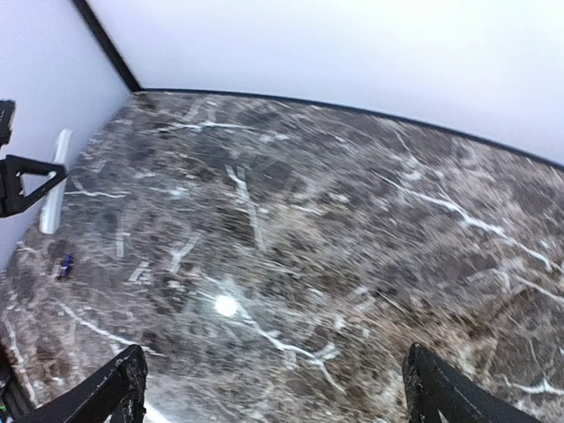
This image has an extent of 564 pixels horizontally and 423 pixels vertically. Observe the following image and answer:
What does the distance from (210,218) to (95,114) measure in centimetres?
55.0

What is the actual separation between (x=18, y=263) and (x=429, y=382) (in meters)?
0.773

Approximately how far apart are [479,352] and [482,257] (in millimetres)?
114

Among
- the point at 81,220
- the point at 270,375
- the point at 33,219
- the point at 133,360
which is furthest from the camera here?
the point at 33,219

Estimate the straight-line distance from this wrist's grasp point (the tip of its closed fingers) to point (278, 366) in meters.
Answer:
0.238

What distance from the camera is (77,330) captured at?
0.385 meters

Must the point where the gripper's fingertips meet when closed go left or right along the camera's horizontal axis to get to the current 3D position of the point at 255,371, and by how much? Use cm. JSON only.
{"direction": "left", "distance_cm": 2.1}

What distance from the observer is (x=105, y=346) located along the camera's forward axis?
36.0cm

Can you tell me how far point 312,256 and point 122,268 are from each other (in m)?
0.291

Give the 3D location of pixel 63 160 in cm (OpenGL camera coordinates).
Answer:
(-24.6, 6.0, -29.2)

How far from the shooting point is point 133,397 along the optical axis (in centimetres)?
8.1

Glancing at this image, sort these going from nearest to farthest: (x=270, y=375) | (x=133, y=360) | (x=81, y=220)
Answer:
(x=133, y=360) < (x=270, y=375) < (x=81, y=220)

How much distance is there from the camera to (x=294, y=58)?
1.578 feet

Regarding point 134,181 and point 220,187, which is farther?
point 134,181

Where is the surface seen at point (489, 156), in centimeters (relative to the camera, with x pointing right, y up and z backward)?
(32.2, 8.3, -36.7)

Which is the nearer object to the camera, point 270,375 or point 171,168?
point 270,375

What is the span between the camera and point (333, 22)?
0.385 metres

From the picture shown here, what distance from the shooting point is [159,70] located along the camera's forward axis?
677 millimetres

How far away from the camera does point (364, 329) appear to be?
0.301 metres

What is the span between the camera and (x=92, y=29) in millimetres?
591

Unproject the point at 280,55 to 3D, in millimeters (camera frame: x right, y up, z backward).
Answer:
(12, 278, -489)

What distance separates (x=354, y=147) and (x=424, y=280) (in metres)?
0.222

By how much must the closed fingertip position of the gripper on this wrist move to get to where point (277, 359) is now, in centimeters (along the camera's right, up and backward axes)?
(0.3, -11.0, -21.3)

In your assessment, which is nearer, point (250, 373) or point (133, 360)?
point (133, 360)

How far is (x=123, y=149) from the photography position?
0.599m

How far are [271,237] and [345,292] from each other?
119mm

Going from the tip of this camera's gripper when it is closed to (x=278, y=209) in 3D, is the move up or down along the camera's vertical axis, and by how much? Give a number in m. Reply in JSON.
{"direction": "up", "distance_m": 0.056}
